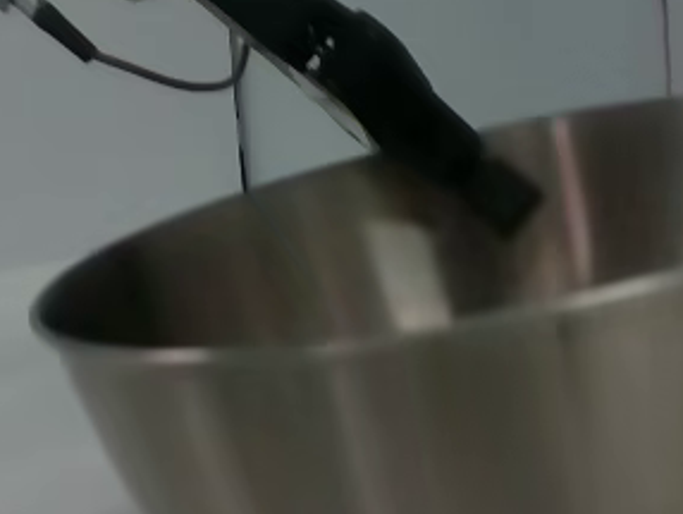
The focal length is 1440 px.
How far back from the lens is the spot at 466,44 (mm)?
852
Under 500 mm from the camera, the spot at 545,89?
No
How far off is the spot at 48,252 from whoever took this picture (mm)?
977
